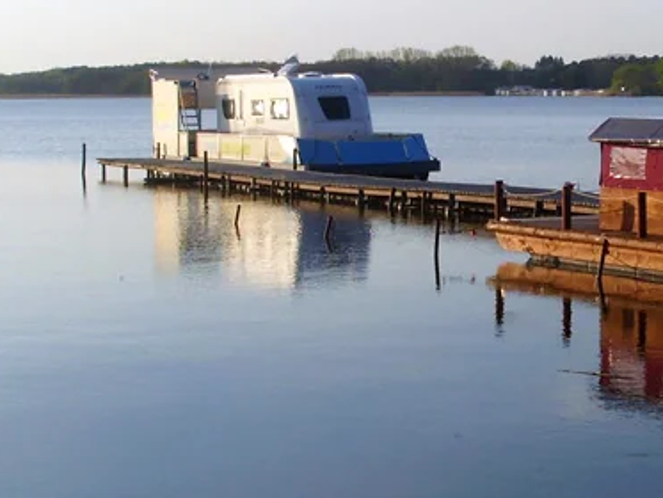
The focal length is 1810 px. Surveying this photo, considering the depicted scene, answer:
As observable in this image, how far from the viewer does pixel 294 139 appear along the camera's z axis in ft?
151

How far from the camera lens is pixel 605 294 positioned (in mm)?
24073

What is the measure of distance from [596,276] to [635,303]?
89.8 inches

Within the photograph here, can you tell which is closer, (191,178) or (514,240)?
(514,240)

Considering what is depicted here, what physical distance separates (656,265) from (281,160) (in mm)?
22997

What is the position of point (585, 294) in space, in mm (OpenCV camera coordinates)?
(3409, 611, 24225)

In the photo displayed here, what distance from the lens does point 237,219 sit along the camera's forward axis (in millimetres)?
35823

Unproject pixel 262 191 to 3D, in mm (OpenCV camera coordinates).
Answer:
(-1689, -1419, 44988)

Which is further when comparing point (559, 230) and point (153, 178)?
point (153, 178)

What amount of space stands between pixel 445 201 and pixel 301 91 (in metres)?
8.00

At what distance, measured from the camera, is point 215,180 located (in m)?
47.9

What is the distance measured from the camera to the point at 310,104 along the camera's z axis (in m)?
45.4

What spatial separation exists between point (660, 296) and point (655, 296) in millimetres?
75

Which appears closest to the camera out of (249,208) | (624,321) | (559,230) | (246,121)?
(624,321)

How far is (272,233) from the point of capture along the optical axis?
34.2m

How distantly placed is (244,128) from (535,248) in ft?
74.0

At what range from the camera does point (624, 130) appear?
2545 cm

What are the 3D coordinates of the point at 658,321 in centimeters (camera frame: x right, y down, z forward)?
(396, 88, 2178)

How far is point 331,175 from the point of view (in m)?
43.3

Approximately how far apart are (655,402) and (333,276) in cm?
1076

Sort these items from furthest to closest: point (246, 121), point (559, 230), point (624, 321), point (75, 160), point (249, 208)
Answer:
point (75, 160)
point (246, 121)
point (249, 208)
point (559, 230)
point (624, 321)

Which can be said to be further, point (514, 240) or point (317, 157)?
point (317, 157)

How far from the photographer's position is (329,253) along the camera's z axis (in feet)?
99.9
